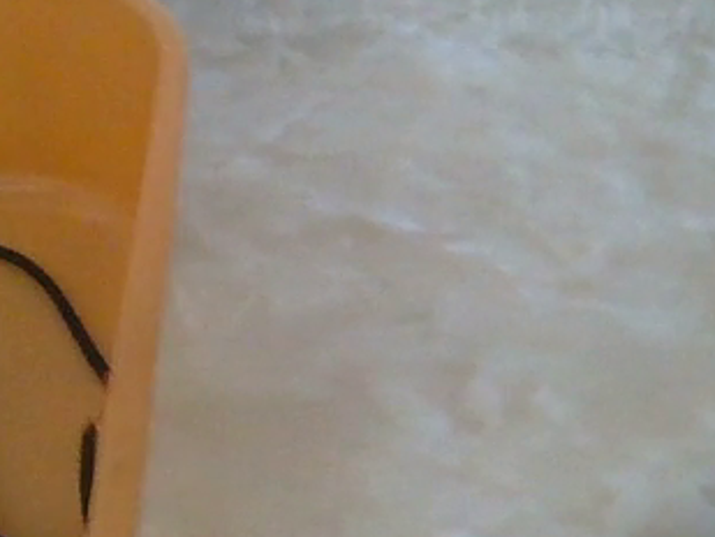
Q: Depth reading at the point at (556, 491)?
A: ~19.6 centimetres
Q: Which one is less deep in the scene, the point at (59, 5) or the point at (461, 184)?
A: the point at (59, 5)
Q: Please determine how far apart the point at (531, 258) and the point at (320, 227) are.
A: ~5.9 centimetres
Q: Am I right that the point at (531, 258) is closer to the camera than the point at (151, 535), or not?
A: nope
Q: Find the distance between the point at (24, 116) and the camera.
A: ~24.3 centimetres
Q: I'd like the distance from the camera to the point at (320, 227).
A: ~25.7 centimetres
